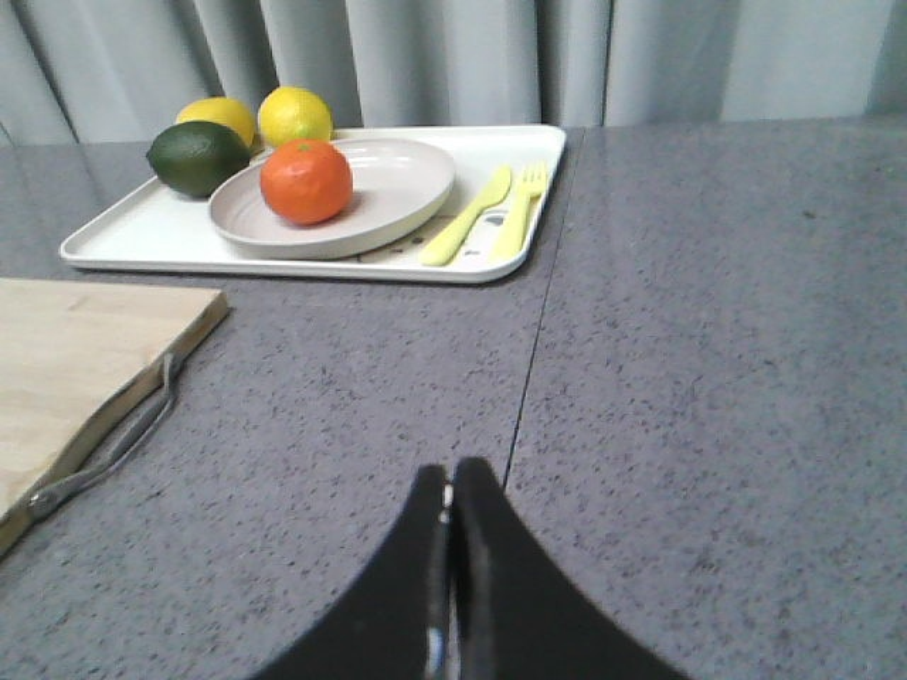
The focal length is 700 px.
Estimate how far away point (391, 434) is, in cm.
35.6
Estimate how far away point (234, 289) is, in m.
0.501
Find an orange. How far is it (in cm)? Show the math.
Location: (306, 176)
Opposite edges: (275, 150), (337, 212)
Size in pixels = sqrt((337 - 275)^2 + (212 - 150)^2) = 88 px
Physical size: about 6.6 cm
Distance from the camera = focal length * physical size / size in pixels = 700 * 6.6 / 88 = 52.5 cm
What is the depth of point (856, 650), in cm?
24.1
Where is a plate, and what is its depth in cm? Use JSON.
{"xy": [401, 176], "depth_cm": 61.6}
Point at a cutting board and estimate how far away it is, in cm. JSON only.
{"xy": [82, 346], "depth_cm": 43.1}
